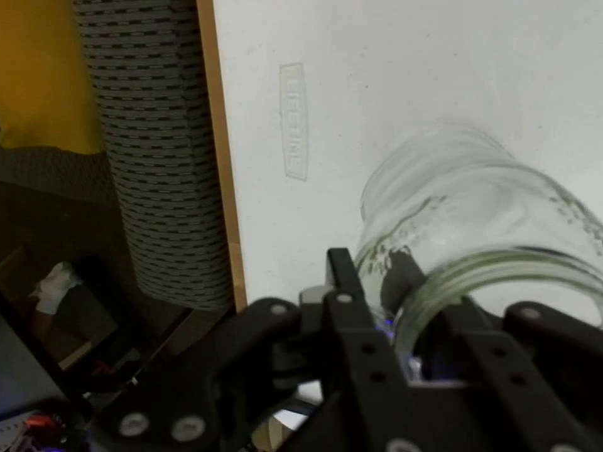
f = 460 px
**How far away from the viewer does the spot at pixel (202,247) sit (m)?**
approx. 0.485 m

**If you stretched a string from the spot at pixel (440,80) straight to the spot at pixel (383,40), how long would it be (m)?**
approx. 0.039 m

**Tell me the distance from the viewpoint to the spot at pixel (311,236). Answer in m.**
approx. 0.338 m

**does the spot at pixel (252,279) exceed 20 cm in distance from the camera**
yes

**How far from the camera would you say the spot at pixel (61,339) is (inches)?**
approx. 71.5 in

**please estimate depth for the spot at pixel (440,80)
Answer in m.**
approx. 0.258 m

